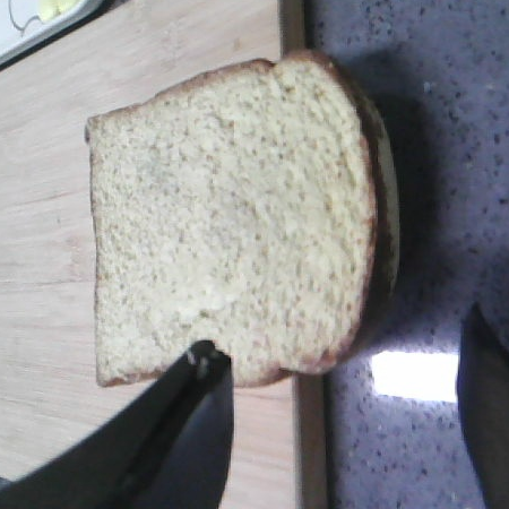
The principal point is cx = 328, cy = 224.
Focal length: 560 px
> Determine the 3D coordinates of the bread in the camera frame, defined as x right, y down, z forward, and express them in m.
-0.029, -0.010, 0.197
